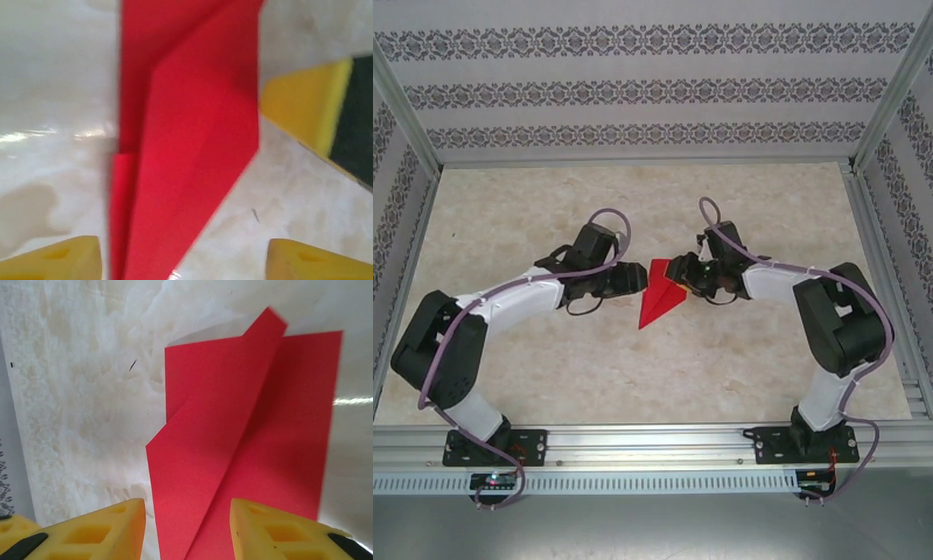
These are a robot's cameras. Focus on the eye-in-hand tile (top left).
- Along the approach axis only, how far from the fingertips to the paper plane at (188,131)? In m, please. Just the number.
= 0.101
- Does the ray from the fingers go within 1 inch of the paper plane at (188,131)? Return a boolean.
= true
